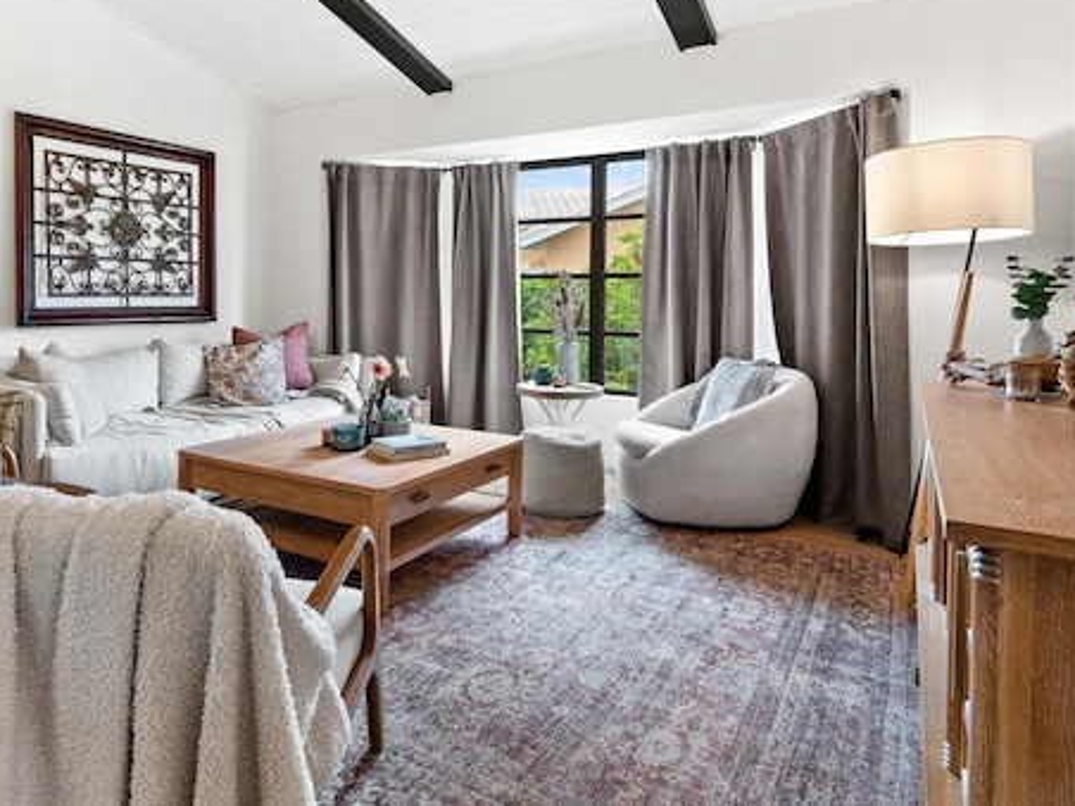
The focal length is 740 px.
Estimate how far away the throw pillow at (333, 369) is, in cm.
489.5
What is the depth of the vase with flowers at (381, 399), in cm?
322.3
